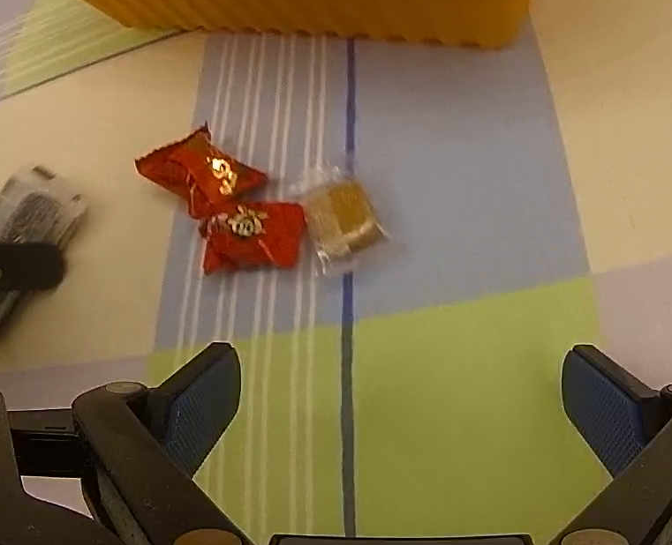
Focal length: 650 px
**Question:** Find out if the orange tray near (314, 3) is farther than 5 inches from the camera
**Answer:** yes

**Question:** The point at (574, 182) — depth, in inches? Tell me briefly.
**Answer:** That's 8.0 inches.

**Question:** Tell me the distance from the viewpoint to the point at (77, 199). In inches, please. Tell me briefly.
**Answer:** Its depth is about 10.6 inches.

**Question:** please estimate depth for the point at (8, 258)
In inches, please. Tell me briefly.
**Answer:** Close to 8.8 inches.

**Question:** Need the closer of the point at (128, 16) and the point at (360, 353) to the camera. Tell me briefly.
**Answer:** The point at (360, 353), I think.

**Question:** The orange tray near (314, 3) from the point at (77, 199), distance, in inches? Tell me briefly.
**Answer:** It comes to 5.1 inches.

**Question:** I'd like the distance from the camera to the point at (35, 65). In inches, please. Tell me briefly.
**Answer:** Depth: 13.9 inches.

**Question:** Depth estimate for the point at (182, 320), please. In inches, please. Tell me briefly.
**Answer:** Close to 9.1 inches.

